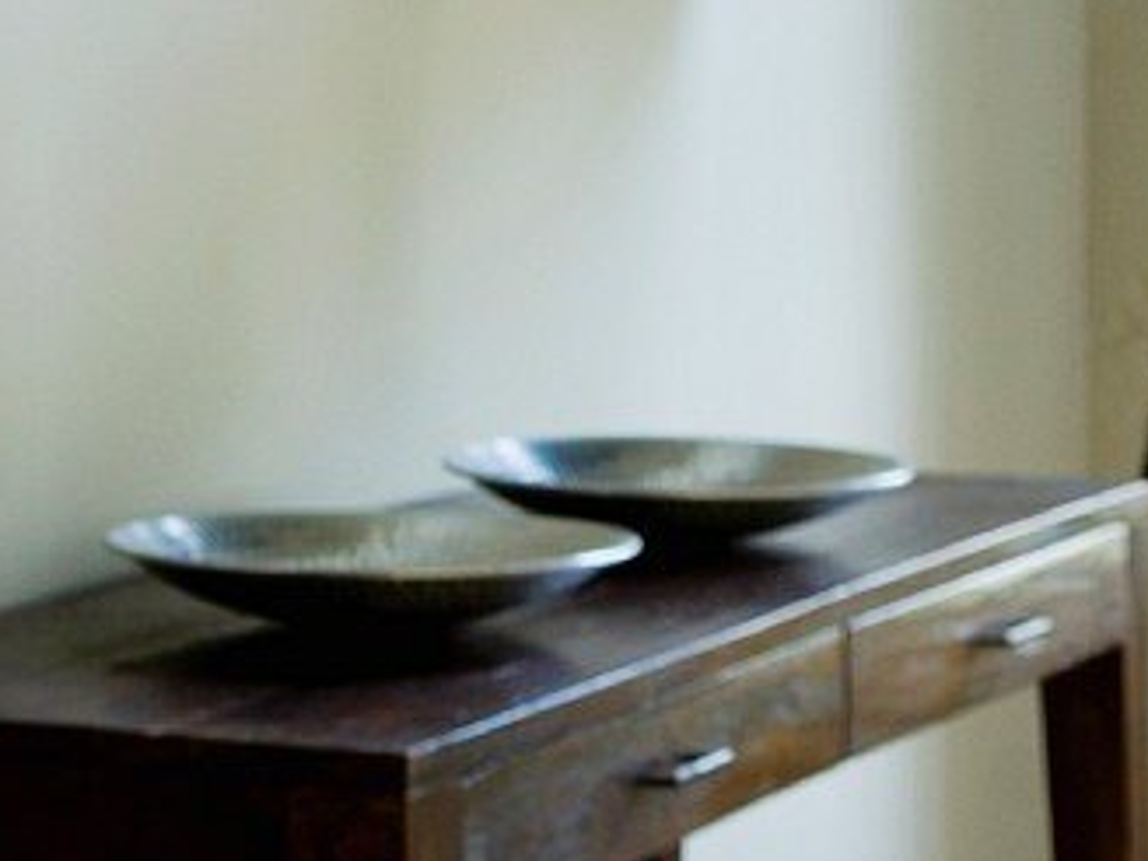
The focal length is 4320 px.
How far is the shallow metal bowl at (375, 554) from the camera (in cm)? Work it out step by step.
Endpoints: (147, 574), (639, 537)
Physical size ≈ 35.1 cm
Apparent size = √((639 − 147)² + (574 − 537)²) = 493 px
Depth = focal length × physical size ÷ apparent size = 4320 × 35.1 ÷ 493 = 307.6 cm
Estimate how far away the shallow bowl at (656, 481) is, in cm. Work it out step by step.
Endpoints: (452, 464), (912, 478)
Physical size ≈ 37.7 cm
Apparent size = √((912 − 452)² + (478 − 464)²) = 460 px
Depth = focal length × physical size ÷ apparent size = 4320 × 37.7 ÷ 460 = 354.1 cm
